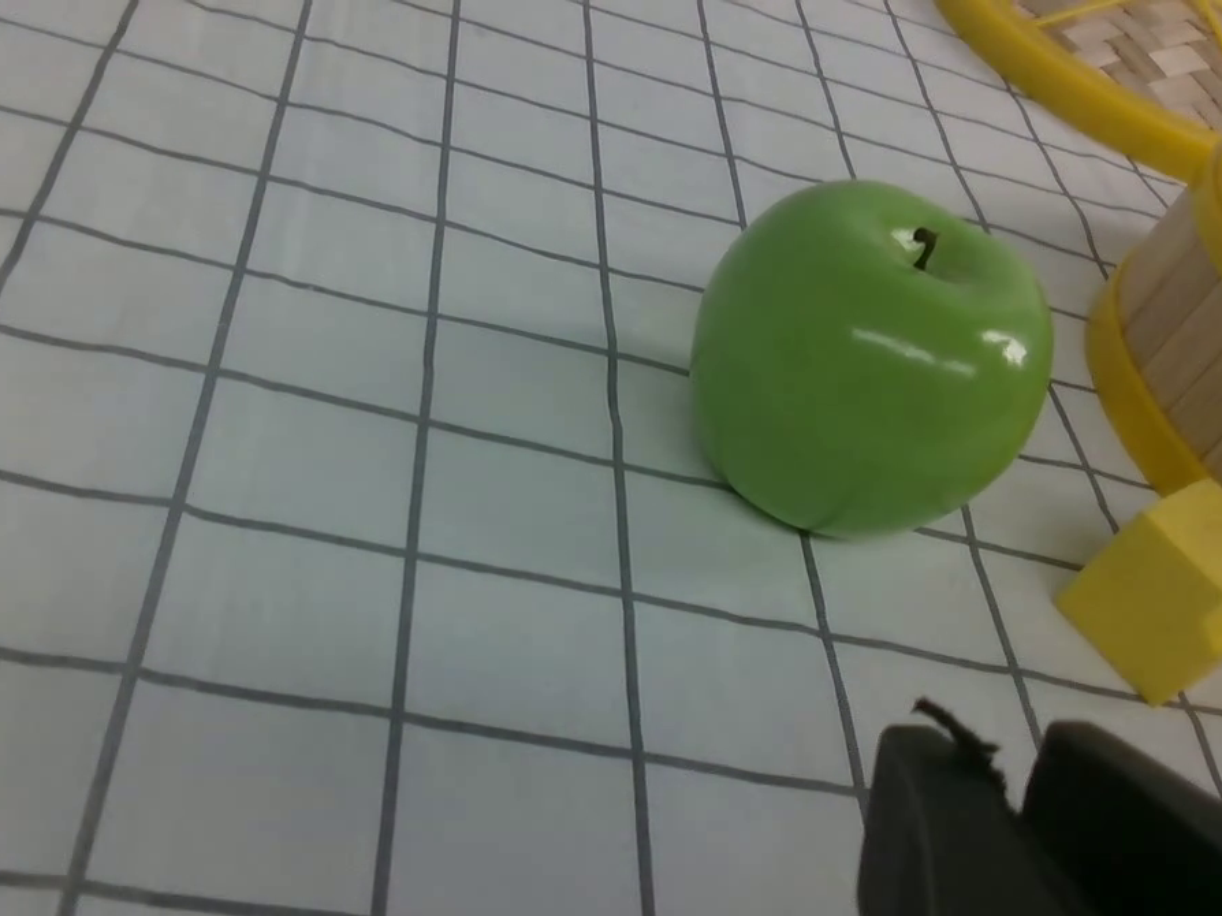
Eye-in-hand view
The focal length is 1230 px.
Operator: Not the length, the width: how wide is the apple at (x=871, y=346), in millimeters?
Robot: 76 millimeters or so.
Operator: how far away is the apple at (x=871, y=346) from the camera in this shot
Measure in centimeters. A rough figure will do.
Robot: Around 25 centimeters.
